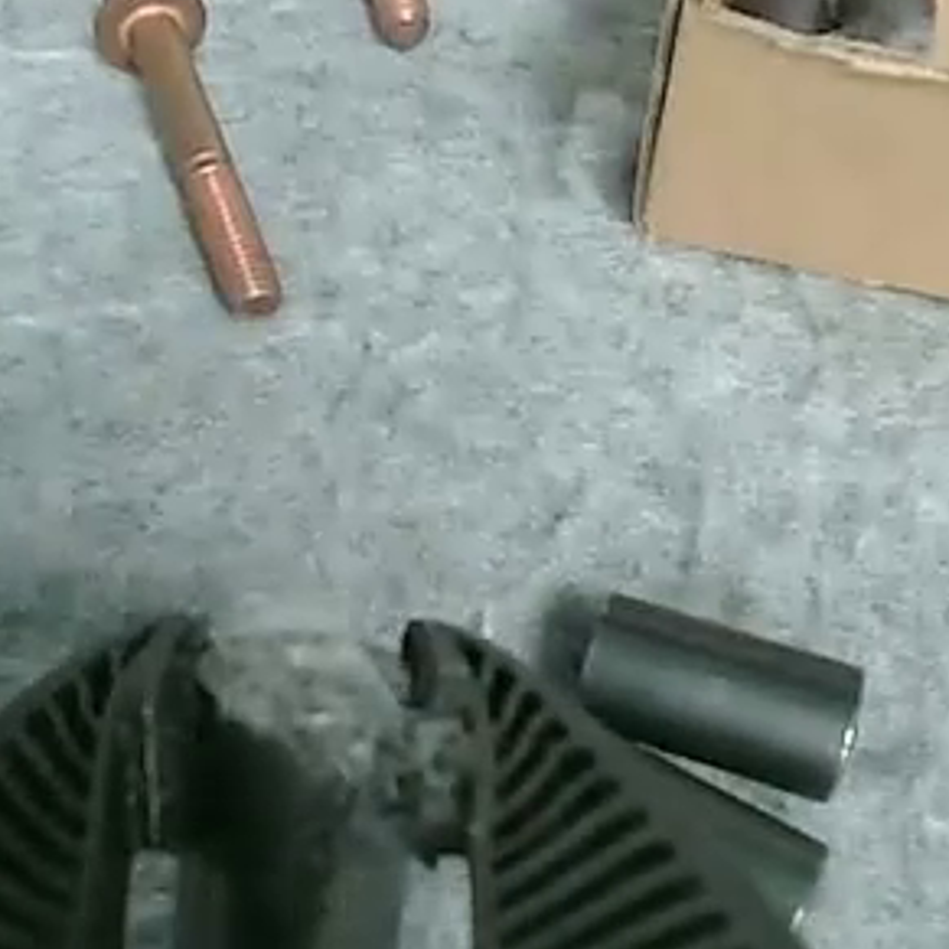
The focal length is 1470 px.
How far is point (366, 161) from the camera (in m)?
0.26
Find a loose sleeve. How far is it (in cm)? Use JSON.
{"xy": [722, 696], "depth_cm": 17.9}
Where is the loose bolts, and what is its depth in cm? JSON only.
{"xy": [194, 138], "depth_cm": 24.6}
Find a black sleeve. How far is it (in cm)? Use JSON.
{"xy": [282, 885], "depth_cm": 10.5}
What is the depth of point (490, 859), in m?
0.10
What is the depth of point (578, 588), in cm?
20.3
